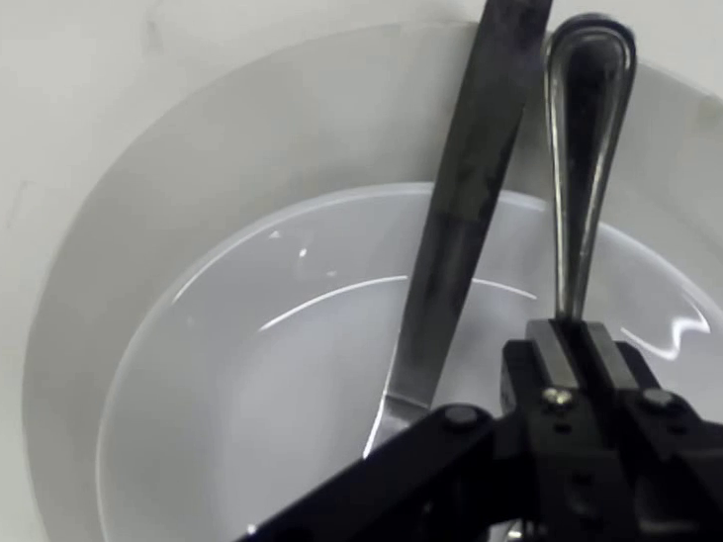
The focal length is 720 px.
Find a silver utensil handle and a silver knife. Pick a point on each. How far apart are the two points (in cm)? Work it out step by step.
Silver utensil handle: at (589, 97), depth ≈ 15.1 cm
Silver knife: at (460, 197), depth ≈ 16.6 cm
Gap across the image ≈ 3.3 cm
Depth gap = 16.6 - 15.1 = 1.5 cm
Total distance = √(gap across the image² + depth gap²) = √(3.3² + 1.5²) = 3.6 cm
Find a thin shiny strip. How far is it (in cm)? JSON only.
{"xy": [445, 261], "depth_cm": 17.2}
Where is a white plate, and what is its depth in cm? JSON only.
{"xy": [80, 296], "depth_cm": 20.2}
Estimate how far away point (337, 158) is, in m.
0.18
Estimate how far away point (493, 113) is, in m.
0.16
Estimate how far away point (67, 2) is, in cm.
20.2
